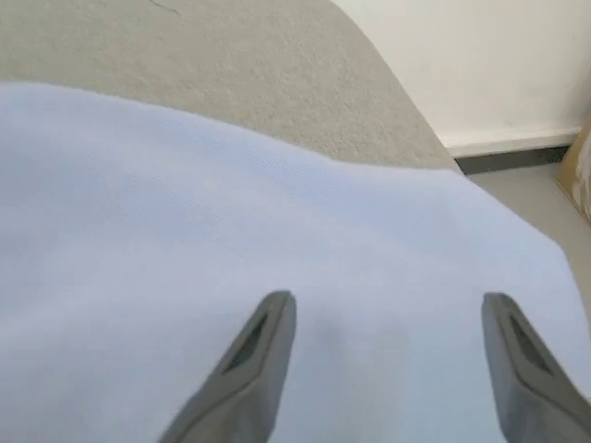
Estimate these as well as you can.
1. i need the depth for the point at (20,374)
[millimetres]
Roughly 167 millimetres.
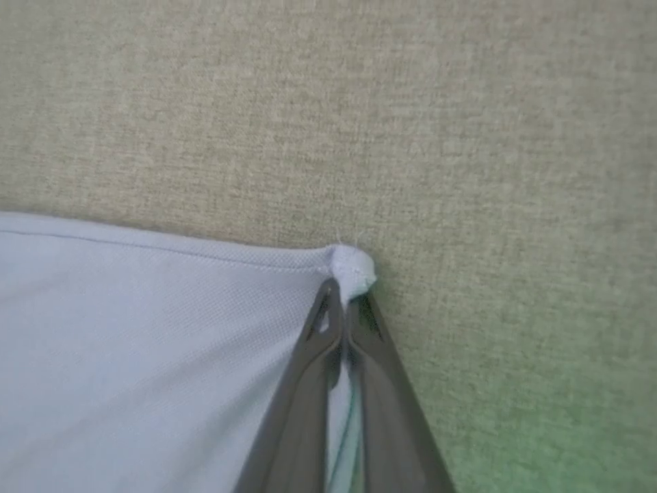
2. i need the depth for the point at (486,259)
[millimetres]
Roughly 90 millimetres.
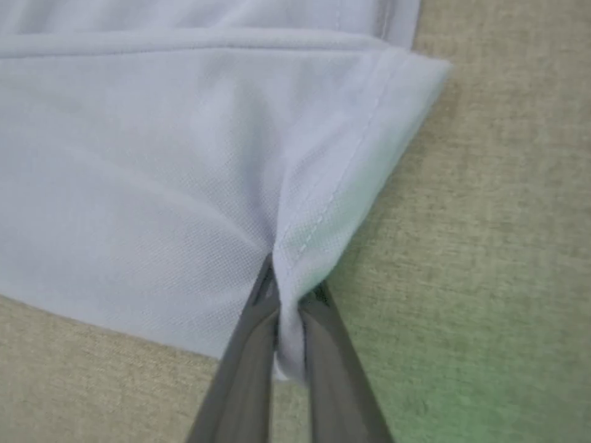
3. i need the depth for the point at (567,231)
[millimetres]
Roughly 82 millimetres.
